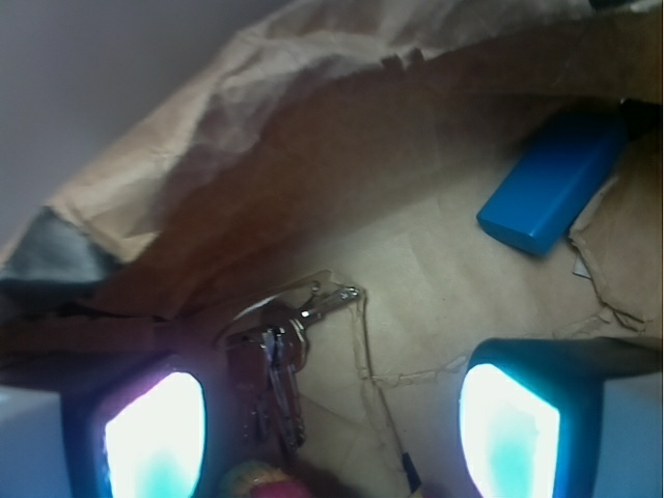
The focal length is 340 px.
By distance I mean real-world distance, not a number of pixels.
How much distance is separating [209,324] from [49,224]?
111mm

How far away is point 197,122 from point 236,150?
0.48 inches

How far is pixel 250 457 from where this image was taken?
0.154 meters

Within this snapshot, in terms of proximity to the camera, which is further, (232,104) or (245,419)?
(245,419)

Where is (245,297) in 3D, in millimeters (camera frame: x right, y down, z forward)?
(-35, 22, 173)

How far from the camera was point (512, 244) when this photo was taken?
14.3 cm

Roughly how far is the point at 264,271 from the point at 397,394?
85 millimetres

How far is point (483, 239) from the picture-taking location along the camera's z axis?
0.153 meters

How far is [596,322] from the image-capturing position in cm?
13.3

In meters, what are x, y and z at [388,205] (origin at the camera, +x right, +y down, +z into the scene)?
(0.035, -0.023, 0.164)

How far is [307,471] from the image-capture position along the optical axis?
0.147 meters

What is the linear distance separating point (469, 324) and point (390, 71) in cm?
10.8

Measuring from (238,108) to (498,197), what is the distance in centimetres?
11.5

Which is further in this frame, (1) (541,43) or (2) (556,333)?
(2) (556,333)

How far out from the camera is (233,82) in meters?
0.079

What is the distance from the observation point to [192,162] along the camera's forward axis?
0.080 metres

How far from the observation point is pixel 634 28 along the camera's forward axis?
0.065 m

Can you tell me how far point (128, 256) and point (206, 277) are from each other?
0.095 metres

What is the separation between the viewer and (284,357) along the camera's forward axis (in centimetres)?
15.9

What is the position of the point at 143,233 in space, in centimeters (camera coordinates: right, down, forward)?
(-4.0, -0.5, 7.9)

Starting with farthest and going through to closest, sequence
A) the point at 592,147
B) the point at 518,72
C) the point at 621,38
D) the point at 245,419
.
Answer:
the point at 245,419, the point at 592,147, the point at 518,72, the point at 621,38

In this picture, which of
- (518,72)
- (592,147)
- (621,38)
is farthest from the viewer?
(592,147)
